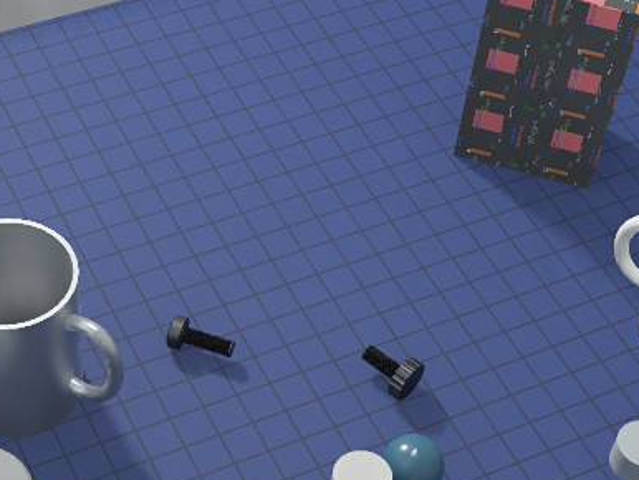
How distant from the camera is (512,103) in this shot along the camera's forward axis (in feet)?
3.85

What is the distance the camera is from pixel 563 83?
45.17 inches

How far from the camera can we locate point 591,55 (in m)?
1.12

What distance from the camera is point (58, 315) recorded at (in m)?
0.96

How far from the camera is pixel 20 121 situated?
120.9cm

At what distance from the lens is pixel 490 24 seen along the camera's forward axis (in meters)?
1.13

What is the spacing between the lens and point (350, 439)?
1047 millimetres

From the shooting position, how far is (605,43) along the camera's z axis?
1.11 m
